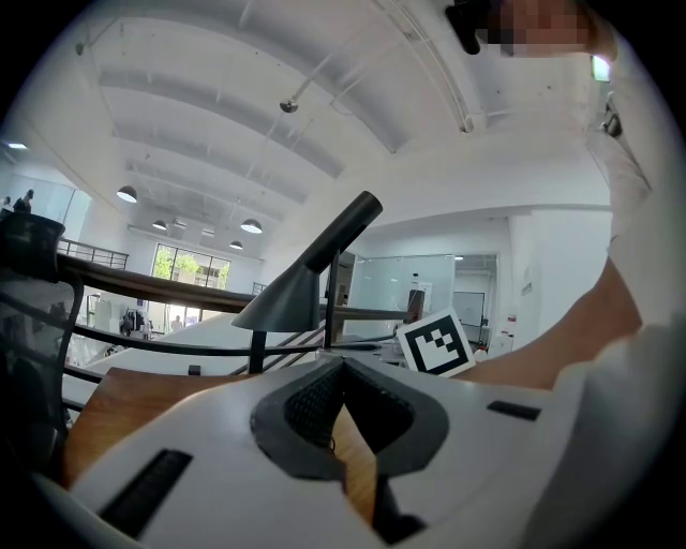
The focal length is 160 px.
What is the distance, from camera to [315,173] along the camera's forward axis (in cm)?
339.2

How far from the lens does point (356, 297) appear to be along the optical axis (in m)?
4.83

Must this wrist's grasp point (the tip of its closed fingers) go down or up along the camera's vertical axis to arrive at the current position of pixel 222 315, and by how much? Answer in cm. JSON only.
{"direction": "down", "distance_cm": 46.8}

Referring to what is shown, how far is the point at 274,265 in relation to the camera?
525.1 centimetres

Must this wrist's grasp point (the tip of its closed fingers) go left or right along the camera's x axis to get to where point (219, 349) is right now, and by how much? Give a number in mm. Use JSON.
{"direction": "left", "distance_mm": 481}

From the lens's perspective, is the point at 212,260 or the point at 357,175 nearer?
the point at 357,175

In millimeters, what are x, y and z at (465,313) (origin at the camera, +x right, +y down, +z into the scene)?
(3108, 959, 3459)

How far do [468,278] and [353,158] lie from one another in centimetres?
515.0

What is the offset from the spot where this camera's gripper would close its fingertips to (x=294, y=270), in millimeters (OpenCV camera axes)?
(-81, -61, 130)

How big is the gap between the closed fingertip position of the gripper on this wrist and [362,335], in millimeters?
4488

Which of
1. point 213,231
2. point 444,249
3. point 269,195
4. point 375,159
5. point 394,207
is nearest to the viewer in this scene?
point 394,207

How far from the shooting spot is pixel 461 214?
153.7 centimetres

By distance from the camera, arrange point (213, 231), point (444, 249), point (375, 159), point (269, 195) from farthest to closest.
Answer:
point (213, 231), point (269, 195), point (444, 249), point (375, 159)

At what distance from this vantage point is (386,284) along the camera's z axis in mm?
4336

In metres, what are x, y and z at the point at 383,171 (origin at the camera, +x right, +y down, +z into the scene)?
(0.703, -1.818, 2.477)

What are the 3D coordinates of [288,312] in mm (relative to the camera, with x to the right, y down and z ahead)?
(-73, 50, 212)

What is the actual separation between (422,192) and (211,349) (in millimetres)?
2497

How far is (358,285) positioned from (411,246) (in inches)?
77.14

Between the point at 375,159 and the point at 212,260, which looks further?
the point at 212,260

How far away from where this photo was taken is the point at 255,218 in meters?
5.30

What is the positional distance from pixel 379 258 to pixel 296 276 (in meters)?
4.58

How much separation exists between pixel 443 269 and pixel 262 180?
5031mm

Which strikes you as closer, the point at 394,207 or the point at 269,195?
the point at 394,207

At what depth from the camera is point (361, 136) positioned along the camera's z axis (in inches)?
89.88

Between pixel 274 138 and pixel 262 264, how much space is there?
4.92 meters

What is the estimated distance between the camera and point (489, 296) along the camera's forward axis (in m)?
4.07

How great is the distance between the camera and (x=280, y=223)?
5567mm
